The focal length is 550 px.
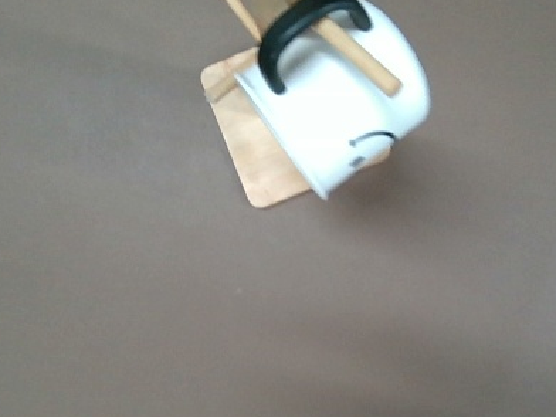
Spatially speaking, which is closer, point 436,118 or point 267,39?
point 267,39

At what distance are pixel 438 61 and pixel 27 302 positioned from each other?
522 mm

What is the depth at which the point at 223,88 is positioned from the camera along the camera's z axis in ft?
1.344

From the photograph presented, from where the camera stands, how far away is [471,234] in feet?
1.917

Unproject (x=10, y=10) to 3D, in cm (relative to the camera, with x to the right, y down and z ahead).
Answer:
(-29.4, -21.6, 63.7)

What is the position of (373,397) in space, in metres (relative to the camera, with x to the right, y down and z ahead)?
(0.104, 0.206, 0.578)

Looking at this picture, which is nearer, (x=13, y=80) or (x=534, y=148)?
(x=534, y=148)

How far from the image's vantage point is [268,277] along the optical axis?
23.46 inches

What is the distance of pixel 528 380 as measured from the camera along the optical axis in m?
0.568

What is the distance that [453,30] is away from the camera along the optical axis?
602mm

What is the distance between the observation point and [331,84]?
302mm

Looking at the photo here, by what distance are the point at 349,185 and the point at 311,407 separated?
0.246m

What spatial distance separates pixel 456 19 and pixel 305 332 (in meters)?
0.375

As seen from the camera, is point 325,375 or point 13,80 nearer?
point 325,375

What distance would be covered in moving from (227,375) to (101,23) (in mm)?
409

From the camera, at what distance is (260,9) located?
1.092 ft

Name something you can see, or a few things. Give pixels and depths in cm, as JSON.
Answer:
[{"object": "cup", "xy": [342, 102], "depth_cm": 30.3}]

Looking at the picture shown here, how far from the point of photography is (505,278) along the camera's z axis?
57.8 cm
